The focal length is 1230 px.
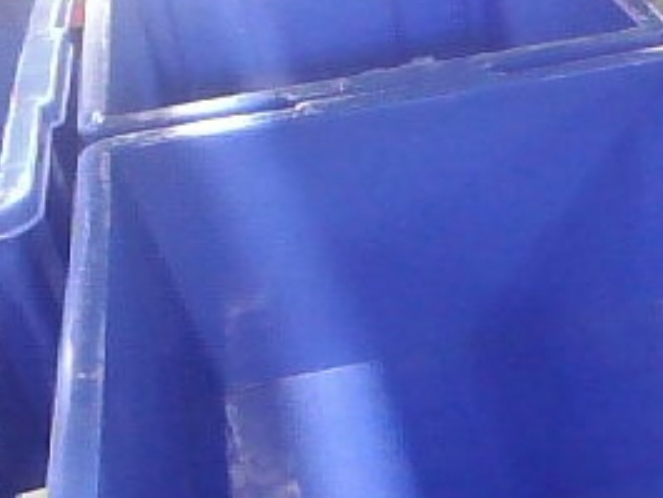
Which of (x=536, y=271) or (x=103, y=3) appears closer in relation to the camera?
(x=536, y=271)

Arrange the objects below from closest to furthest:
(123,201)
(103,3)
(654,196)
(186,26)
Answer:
(123,201)
(654,196)
(103,3)
(186,26)

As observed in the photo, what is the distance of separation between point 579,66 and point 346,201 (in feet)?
0.501

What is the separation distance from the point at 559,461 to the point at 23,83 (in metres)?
0.357

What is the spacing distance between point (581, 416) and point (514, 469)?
5.7cm

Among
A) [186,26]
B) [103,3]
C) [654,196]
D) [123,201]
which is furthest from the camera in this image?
[186,26]

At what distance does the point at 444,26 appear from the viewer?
3.793 feet

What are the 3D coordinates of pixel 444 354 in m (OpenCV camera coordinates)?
(0.068, 0.064, 0.756)

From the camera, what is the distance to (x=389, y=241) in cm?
72.4

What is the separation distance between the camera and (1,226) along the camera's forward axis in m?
0.579

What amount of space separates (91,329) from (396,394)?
0.823 ft

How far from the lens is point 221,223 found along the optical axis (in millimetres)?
705

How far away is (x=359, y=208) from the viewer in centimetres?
71.2

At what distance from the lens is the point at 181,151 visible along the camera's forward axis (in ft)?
2.247

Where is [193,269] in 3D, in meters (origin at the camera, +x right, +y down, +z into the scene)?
(-0.077, 0.012, 0.716)

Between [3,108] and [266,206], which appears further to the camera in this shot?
[3,108]

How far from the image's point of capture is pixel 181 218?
0.701 metres

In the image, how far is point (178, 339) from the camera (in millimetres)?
715

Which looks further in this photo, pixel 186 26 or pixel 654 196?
pixel 186 26

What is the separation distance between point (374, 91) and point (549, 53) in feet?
0.348

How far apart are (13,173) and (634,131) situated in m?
0.340

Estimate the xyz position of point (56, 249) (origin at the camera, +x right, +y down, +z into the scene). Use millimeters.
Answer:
(-133, 1, 625)

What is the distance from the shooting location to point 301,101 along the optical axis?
2.283ft
